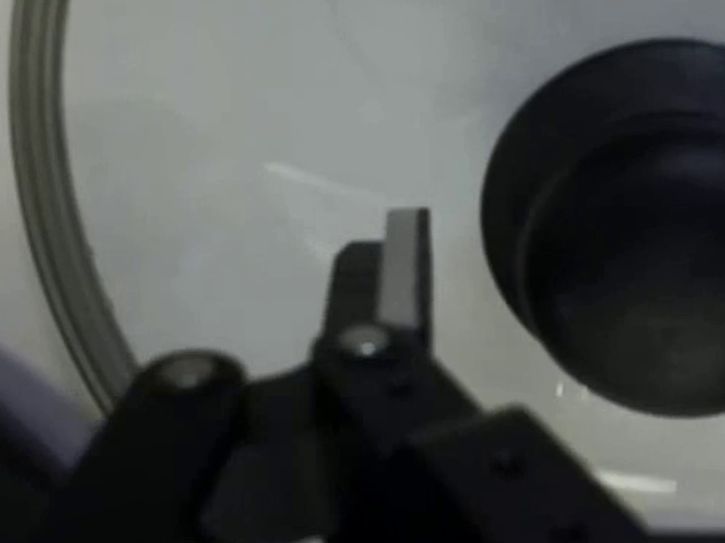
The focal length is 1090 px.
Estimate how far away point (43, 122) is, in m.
0.23
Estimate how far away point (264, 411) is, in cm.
11.3
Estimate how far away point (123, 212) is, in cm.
23.7
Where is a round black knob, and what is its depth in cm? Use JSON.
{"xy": [675, 174], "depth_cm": 16.4}
